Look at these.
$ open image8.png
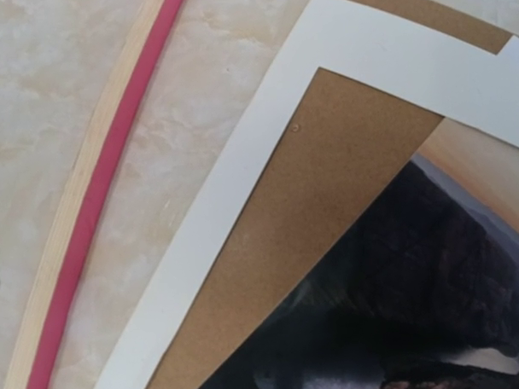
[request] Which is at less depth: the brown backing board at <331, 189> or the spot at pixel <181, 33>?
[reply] the brown backing board at <331, 189>
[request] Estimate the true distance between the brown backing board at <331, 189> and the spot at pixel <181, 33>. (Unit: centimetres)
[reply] 13.7 centimetres
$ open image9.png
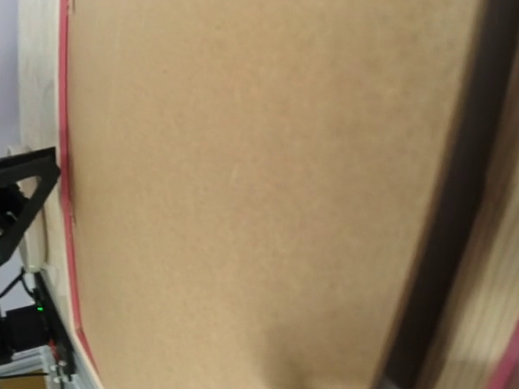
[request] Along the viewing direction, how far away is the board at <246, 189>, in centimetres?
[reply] 13.7 centimetres
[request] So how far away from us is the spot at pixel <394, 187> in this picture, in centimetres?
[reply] 9.2 centimetres
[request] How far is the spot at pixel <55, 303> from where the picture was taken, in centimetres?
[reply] 56.0 centimetres
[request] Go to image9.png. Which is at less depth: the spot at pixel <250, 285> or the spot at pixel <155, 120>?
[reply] the spot at pixel <250, 285>
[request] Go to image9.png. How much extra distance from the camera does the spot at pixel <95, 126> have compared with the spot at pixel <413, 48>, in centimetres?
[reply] 17.6 centimetres
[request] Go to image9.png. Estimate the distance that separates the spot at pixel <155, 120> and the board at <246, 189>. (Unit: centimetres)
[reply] 7.1 centimetres
